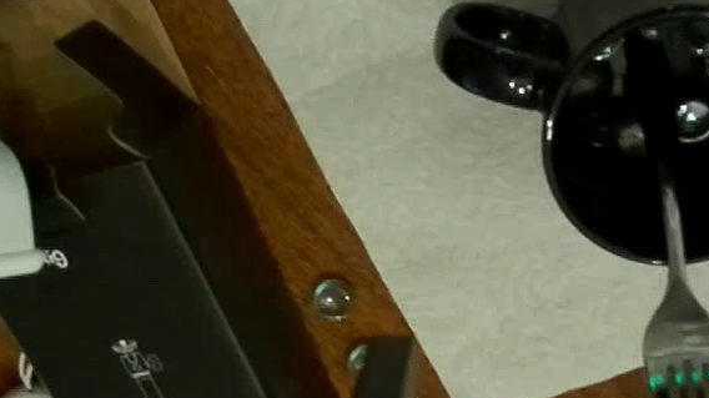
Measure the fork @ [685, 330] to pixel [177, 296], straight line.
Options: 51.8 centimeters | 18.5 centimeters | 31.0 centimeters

18.5 centimeters

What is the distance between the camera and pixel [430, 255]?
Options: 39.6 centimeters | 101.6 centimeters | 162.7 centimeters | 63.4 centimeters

39.6 centimeters

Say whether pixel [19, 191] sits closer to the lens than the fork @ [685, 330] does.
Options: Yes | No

No

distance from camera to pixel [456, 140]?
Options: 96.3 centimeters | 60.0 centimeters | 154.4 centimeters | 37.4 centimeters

37.4 centimeters

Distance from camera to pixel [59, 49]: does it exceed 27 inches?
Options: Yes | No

No

